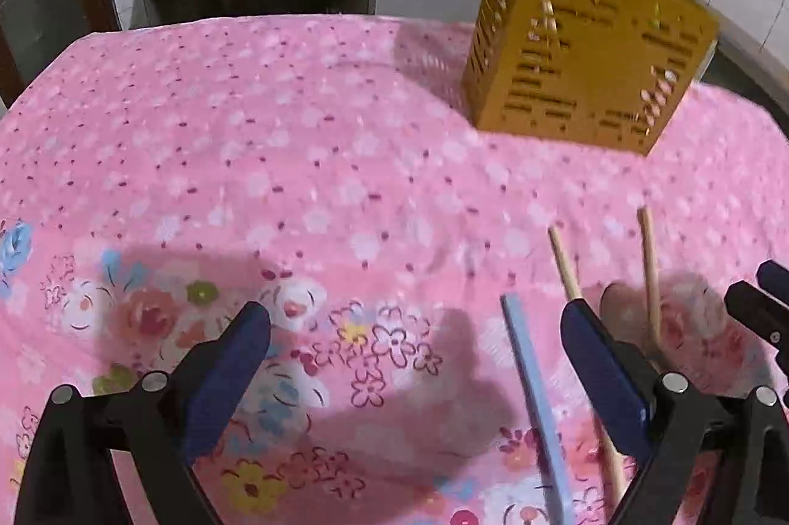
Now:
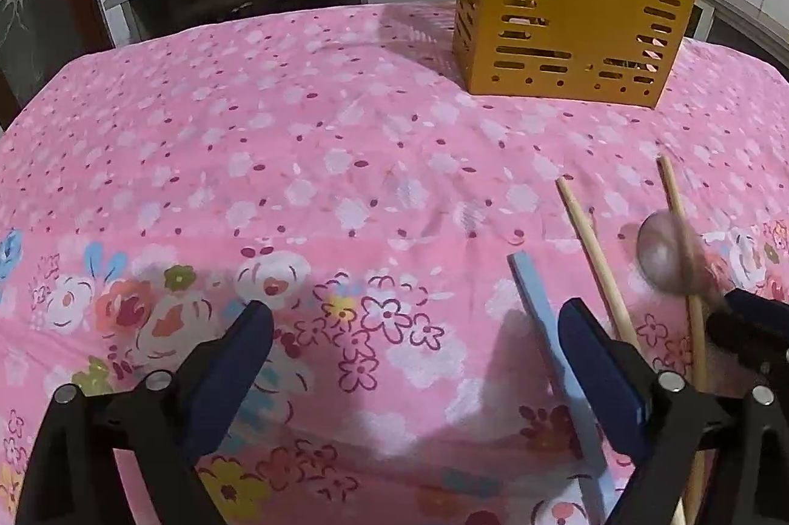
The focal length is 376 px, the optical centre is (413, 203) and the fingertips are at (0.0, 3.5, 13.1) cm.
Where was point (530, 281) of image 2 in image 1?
[517, 321]
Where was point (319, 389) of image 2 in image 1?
[334, 404]
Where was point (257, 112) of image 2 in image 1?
[274, 129]
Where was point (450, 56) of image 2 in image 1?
[461, 86]
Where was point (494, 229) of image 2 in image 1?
[490, 270]
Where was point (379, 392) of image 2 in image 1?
[385, 409]
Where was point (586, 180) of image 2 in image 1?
[575, 229]
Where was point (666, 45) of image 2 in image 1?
[666, 101]
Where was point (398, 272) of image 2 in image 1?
[405, 305]
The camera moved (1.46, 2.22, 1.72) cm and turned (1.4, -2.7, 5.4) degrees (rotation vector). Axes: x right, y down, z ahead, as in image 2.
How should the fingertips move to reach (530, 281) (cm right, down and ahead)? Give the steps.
Match in image 1: (517, 321)
Lens distortion: too large to triangulate
Depth ≈ 14.3 cm
Right of the camera ≈ 4.7 cm
Down from the camera ≈ 3.1 cm
Offset = (right, down, depth) − fingertips = (4.7, 3.1, 14.3) − (0.0, 3.5, 13.1) = (4.7, -0.4, 1.2) cm
Between the fingers? maybe
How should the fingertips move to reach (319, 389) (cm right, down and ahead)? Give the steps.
Match in image 1: (334, 404)
Lens distortion: large, but it has little effect on this depth
Corrected for the turn = (334, 404) rotated by (-1.4, 2.7, -5.4) degrees = (371, 420)
Shift in x = 371 − 319 = 52 px
Pixels from centre = 371 − 413 = -42 px
Depth = (focal length × move right − pixels from centre × move ahead) / shift = (376 × 1.46 − (-42) × 1.72) / 52 = (548.96 − (-72.24)) / 52 = 621.2 / 52 = 11.9 cm
Right of the camera ≈ -3.3 cm
Down from the camera ≈ 6.7 cm
Offset = (right, down, depth) − fingertips = (-3.3, 6.7, 11.9) − (0.0, 3.5, 13.1) = (-3.3, 3.2, -1.2) cm
Between the fingers? no
